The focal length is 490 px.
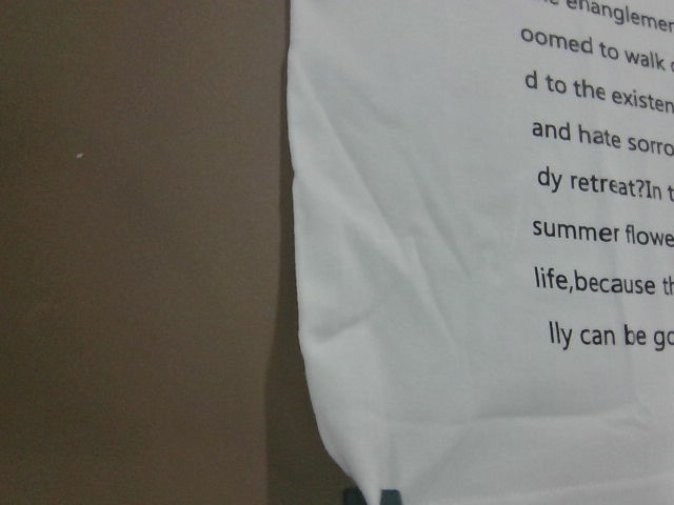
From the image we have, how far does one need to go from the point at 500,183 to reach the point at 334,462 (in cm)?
13.0

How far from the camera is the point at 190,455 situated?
0.526ft

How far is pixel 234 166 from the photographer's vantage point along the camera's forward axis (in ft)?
0.587

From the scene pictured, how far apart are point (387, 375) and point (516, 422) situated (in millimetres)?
58

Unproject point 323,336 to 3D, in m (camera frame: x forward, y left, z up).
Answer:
(0.173, 0.005, -0.029)

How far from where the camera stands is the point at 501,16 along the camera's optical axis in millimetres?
220

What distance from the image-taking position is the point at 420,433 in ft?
0.581

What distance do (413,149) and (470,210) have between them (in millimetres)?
34

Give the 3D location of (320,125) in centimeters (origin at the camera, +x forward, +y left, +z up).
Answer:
(18.9, 0.7, 5.0)

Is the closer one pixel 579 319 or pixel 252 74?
pixel 252 74

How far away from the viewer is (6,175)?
158 millimetres

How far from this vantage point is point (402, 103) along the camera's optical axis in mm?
201

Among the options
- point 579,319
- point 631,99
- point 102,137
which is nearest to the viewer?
point 102,137

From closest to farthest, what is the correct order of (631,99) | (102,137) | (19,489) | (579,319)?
(19,489)
(102,137)
(579,319)
(631,99)

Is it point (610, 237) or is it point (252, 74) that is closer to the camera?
point (252, 74)

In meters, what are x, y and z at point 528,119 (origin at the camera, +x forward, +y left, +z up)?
(0.216, -0.084, 0.060)

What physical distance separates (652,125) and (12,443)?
29.1 centimetres

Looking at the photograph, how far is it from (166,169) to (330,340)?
0.083 metres

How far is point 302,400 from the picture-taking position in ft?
0.567

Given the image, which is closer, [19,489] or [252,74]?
[19,489]

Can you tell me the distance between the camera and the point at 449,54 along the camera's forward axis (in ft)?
0.689

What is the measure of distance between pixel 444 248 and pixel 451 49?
8.7 centimetres

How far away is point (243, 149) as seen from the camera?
0.181 metres
